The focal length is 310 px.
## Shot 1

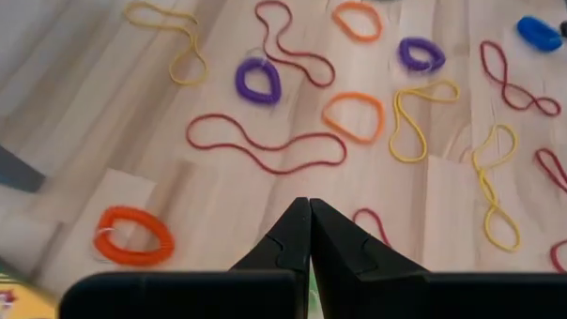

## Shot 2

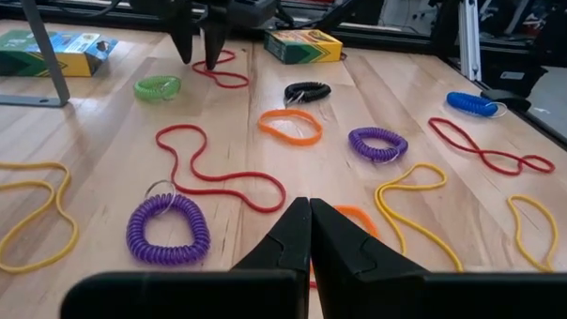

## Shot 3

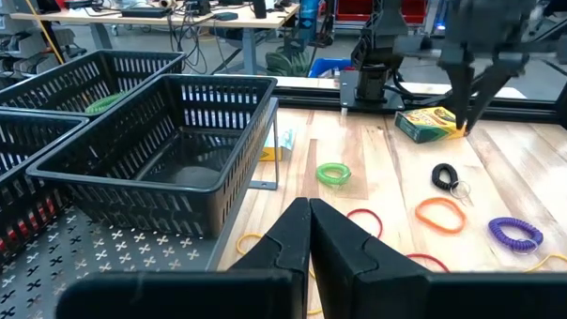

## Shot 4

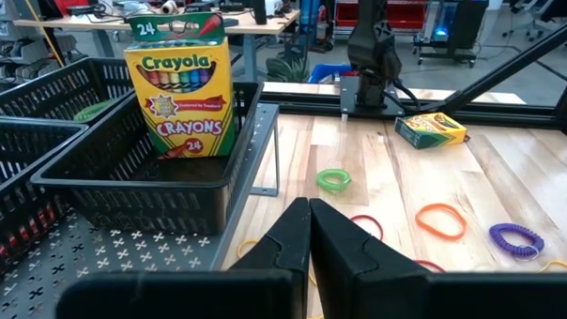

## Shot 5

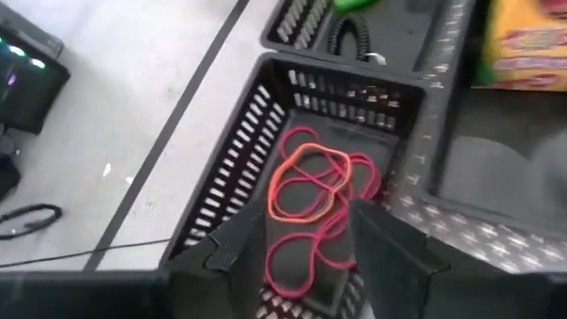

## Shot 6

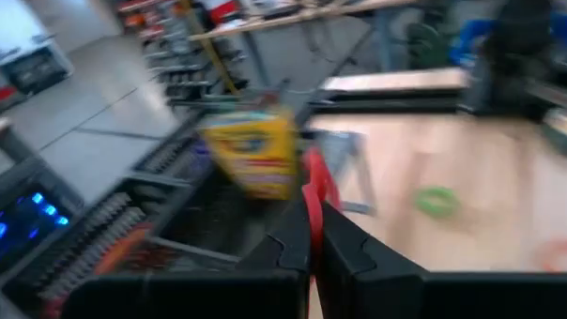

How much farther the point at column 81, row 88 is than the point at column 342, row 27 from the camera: 238.4 centimetres.
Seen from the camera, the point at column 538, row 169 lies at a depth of 40.5 centimetres.
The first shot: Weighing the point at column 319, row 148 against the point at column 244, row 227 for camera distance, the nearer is the point at column 244, row 227.
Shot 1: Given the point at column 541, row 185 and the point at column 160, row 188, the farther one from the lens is the point at column 541, row 185.
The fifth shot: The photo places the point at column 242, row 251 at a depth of 6.8 centimetres.
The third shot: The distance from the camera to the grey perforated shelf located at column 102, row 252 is 18.3 centimetres.
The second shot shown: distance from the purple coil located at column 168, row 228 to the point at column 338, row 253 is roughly 14.7 centimetres
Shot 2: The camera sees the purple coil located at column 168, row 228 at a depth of 18.7 centimetres.
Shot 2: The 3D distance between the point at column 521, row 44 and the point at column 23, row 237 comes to 78.2 centimetres.
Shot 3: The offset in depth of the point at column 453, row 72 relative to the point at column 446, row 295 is 29.7 centimetres.
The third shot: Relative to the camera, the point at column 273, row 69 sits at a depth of 257.0 centimetres.
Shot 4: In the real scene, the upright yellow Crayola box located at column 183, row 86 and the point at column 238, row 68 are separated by 294.0 centimetres, point to point.
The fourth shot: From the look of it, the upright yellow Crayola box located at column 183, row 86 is 23.2 centimetres from the camera.
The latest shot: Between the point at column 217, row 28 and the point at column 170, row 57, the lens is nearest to the point at column 217, row 28.
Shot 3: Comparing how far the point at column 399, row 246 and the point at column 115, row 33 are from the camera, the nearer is the point at column 399, row 246.
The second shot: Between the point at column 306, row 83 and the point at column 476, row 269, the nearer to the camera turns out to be the point at column 476, row 269.
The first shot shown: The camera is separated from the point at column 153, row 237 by 23.2 centimetres.
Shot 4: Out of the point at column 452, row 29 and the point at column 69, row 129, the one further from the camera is the point at column 452, row 29.
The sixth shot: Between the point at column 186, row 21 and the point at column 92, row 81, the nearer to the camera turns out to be the point at column 186, row 21.
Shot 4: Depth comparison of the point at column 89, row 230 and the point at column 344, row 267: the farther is the point at column 89, row 230.
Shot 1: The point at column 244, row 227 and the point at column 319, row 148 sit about 10.0 centimetres from each other.
